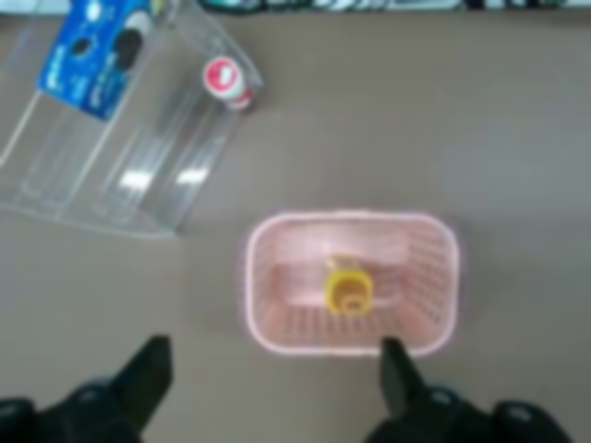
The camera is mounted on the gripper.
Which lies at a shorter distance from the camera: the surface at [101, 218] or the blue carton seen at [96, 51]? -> the blue carton seen at [96, 51]
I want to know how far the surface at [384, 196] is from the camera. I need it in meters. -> about 0.645 metres
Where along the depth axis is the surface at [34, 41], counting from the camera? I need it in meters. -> about 0.639 metres
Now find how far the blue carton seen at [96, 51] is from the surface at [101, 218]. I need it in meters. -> about 0.266 metres
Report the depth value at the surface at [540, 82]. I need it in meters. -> about 0.620 metres
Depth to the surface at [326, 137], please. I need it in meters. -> about 0.642 metres
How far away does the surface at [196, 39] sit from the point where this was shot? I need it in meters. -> about 0.626 metres
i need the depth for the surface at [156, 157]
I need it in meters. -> about 0.650 metres
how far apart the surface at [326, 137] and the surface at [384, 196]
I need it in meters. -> about 0.149 metres
